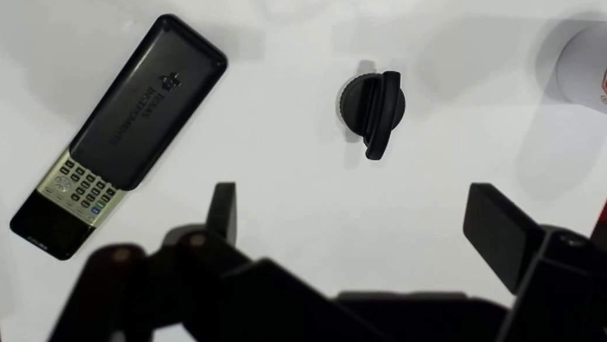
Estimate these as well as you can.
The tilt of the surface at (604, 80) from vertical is 4 deg.
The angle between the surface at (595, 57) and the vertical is 2 deg.
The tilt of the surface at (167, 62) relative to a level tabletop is 3 deg.
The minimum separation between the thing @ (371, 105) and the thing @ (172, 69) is 12.8 cm.
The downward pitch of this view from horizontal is 65 deg.
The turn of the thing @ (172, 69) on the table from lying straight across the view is 48 deg.
